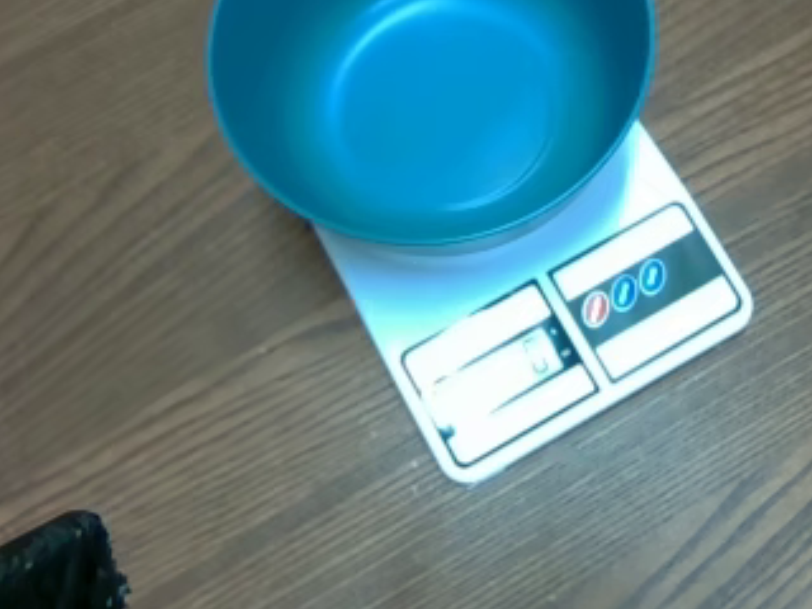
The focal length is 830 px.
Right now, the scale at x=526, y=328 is 259 mm from the gripper tips.
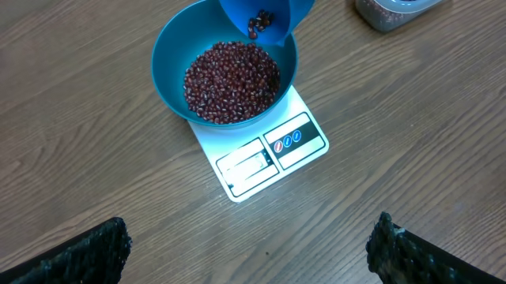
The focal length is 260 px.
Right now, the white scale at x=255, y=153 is 248 mm from the gripper tips.
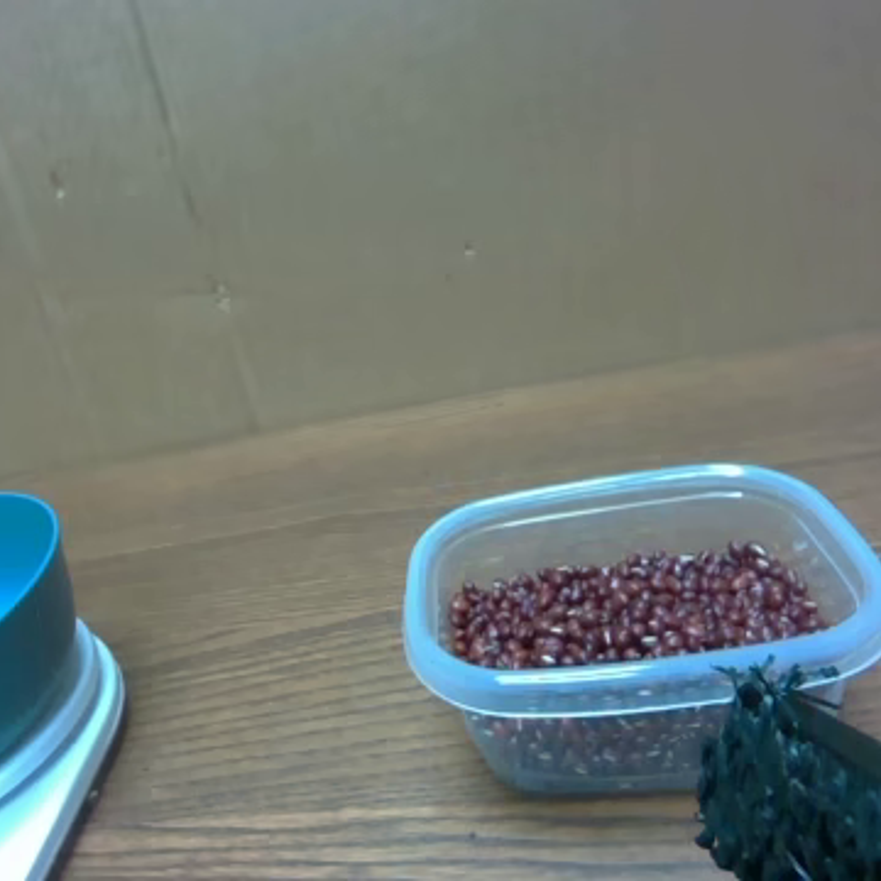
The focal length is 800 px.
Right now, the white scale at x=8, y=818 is 279 mm from the gripper tips.
